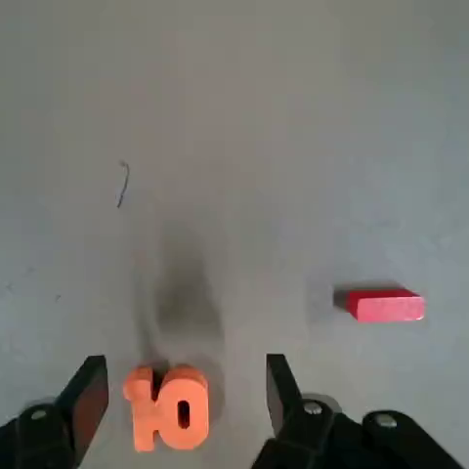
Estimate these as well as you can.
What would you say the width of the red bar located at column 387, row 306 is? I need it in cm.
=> 1.5 cm.
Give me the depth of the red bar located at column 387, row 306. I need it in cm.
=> 17.4 cm.
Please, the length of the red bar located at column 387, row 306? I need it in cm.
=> 3.4 cm.
